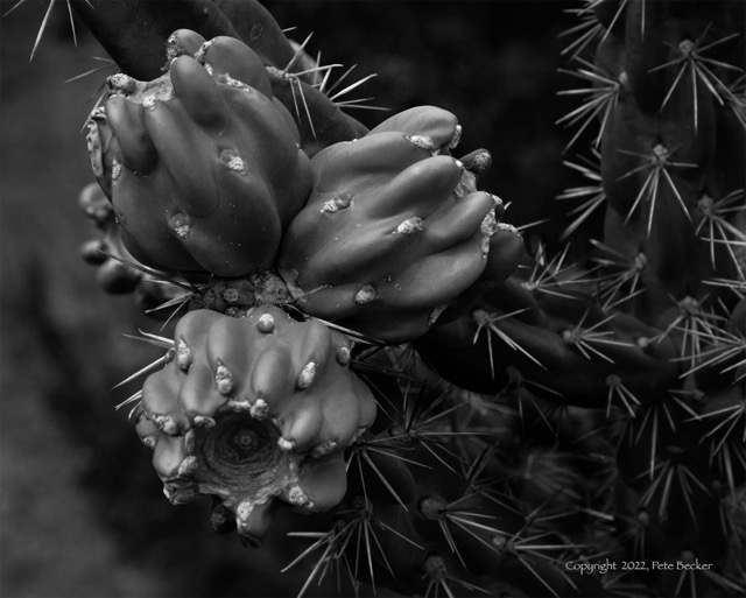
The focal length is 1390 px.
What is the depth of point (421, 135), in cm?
18.6
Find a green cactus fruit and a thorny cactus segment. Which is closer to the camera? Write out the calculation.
Green cactus fruit: pixel (394, 230), depth: about 18.0 cm
Thorny cactus segment: pixel (555, 349), depth: about 22.7 cm
Compare the depths: 18.0 < 22.7
Answer: green cactus fruit
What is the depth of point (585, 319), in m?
0.234
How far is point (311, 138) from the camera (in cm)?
20.3
